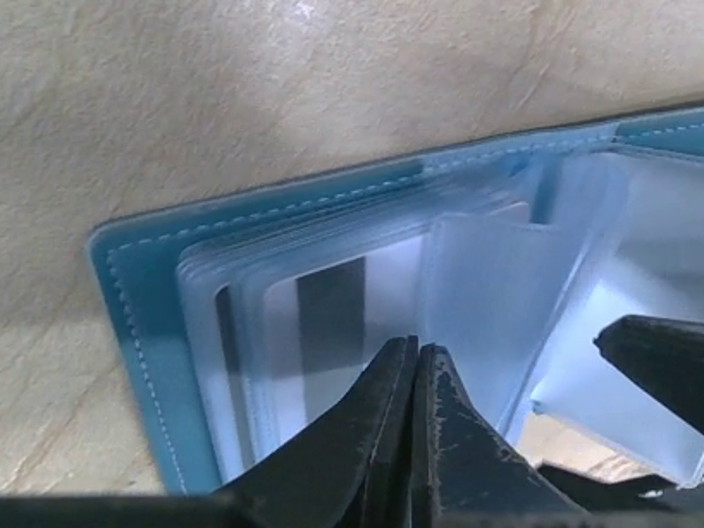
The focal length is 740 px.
The depth at the surface at (x=97, y=257) is 12.6 cm.
From the look of it, the surface at (x=265, y=258) is 13.5 cm from the camera.
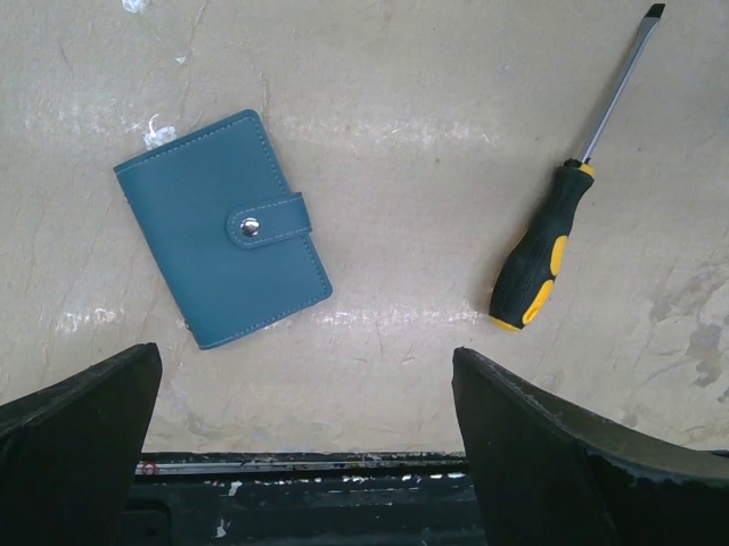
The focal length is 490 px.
The depth at the surface at (x=525, y=374) is 32.8 cm.
From the look of it, the surface at (x=580, y=512) is 7.7 cm from the camera.
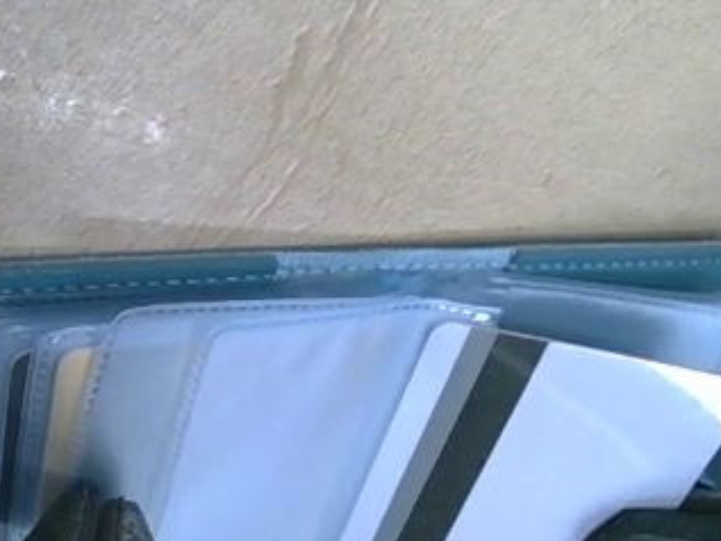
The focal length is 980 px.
The depth at the surface at (x=403, y=419) is 16.8 cm.
From the look of it, the surface at (x=196, y=82) is 12.4 cm from the camera.
